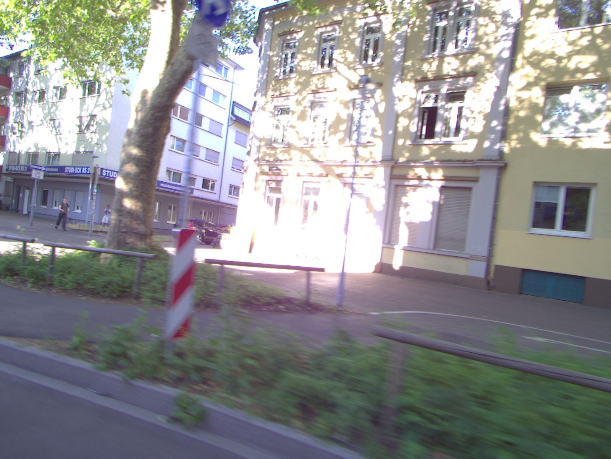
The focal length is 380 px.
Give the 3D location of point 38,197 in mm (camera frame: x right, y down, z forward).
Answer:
(-23347, -2649, 32189)

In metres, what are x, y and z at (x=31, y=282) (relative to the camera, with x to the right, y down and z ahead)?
(-4.75, 0.89, 6.34)

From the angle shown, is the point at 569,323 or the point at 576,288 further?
the point at 576,288

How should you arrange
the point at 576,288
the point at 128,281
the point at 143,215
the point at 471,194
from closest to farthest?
1. the point at 128,281
2. the point at 143,215
3. the point at 576,288
4. the point at 471,194

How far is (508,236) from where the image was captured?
14.2 meters

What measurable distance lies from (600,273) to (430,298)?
21.2ft

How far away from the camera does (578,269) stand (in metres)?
13.1

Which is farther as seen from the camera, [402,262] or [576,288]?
[402,262]

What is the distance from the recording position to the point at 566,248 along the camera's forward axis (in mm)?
13289

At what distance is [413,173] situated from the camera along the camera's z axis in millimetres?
16135

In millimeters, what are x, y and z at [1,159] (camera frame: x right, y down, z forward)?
(-30762, -6839, 37156)

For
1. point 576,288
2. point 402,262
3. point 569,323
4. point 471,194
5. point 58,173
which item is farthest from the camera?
point 58,173

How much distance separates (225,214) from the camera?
3942cm

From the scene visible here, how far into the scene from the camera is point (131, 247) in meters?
8.59

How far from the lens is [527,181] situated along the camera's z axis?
45.9 feet

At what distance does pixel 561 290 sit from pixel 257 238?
43.9 feet

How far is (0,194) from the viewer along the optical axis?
1439 inches

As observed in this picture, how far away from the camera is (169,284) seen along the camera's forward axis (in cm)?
658

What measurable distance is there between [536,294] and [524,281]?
567 millimetres

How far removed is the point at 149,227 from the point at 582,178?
1389 cm

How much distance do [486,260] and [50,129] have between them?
35.6 meters

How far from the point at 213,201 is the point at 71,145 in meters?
13.0

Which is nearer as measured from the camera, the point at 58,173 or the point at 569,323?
the point at 569,323
